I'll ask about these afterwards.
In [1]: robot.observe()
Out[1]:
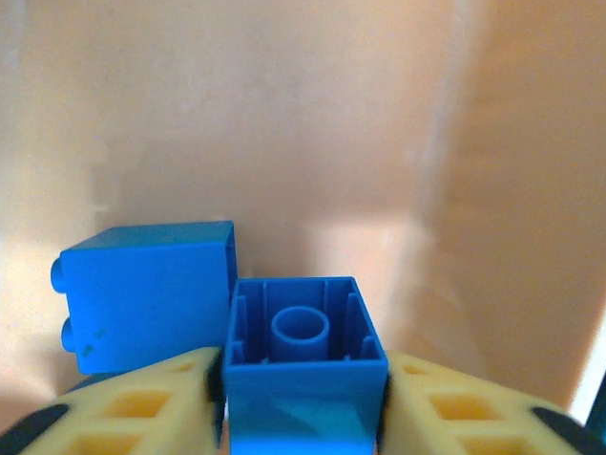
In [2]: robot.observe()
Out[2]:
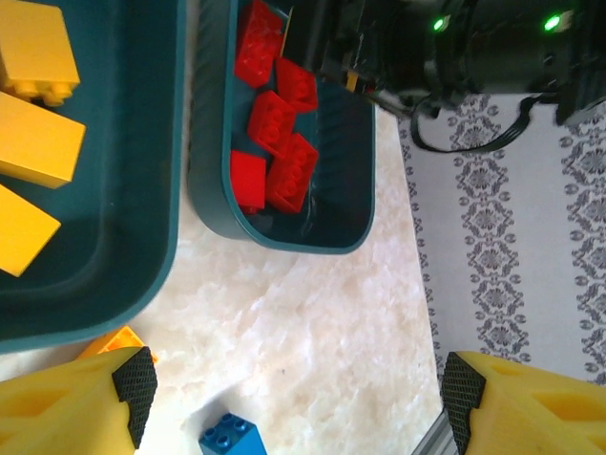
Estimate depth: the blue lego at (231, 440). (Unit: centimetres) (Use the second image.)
26.0 centimetres
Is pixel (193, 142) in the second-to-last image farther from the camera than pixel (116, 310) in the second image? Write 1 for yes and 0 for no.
0
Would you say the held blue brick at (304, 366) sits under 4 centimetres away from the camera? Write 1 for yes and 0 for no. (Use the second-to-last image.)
0
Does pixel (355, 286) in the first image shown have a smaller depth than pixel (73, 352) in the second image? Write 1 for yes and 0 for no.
1
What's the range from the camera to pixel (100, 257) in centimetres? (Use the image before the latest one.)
8.5 centimetres
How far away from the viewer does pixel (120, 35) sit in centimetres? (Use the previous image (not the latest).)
10.6 centimetres
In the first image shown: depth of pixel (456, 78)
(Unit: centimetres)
12.0 centimetres
